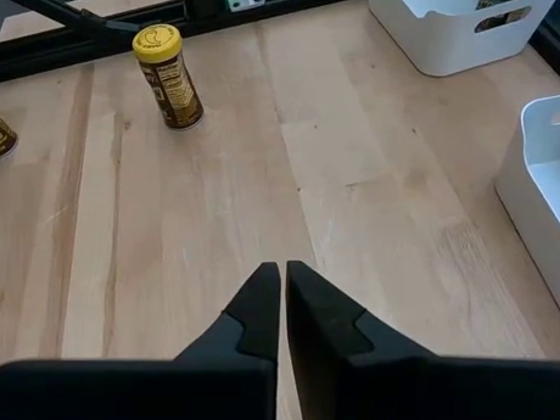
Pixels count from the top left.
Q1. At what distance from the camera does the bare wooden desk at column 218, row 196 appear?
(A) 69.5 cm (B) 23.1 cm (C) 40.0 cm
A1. C

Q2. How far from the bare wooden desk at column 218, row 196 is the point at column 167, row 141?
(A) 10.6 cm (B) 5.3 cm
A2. A

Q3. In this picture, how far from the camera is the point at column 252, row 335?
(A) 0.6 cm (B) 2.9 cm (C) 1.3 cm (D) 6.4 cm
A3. D

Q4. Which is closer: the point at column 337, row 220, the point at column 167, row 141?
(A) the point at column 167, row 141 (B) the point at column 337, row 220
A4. B

